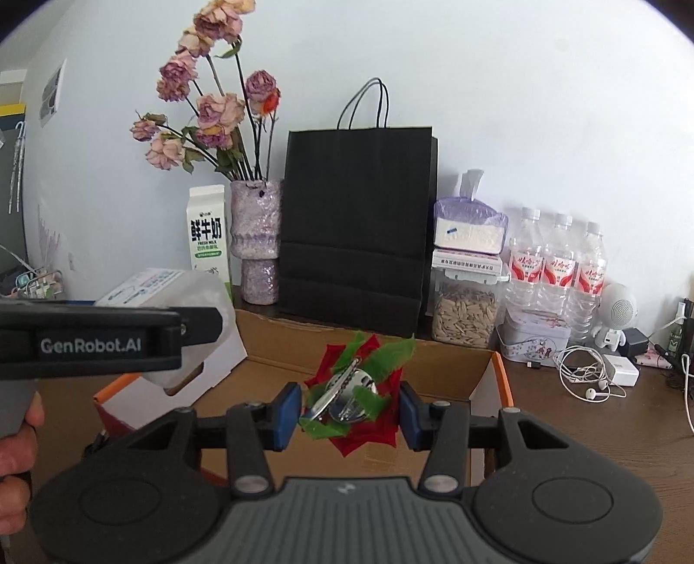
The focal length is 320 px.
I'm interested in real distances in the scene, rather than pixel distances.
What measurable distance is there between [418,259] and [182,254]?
0.664 meters

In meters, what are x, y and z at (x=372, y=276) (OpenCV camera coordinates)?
(0.039, -0.060, 0.510)

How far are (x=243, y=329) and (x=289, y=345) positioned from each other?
69 mm

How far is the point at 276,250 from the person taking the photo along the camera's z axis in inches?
22.62

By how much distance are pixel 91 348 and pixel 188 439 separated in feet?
0.160

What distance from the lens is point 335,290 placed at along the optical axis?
544mm

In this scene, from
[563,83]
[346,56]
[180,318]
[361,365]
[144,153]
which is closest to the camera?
[180,318]

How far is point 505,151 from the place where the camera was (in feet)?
1.507

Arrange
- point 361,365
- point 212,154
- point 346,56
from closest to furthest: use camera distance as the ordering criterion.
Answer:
point 361,365 < point 346,56 < point 212,154

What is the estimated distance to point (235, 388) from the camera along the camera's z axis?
1.195ft

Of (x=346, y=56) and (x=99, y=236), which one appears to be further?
(x=99, y=236)

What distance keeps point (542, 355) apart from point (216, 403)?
17.93 inches

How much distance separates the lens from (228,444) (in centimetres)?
7.0

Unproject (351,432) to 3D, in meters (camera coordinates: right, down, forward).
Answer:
(0.001, 0.048, 0.126)

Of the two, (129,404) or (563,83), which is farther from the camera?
(563,83)

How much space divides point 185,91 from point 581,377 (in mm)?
849

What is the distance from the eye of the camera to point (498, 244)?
0.410 m

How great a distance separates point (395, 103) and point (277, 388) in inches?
20.38

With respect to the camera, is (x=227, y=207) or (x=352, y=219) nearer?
(x=352, y=219)

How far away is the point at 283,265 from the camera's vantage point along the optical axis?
572mm

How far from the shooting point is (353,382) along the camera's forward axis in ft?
0.435

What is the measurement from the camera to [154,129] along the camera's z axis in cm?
50.8

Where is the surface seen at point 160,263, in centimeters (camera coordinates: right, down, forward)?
(-57.1, -15.2, 85.5)
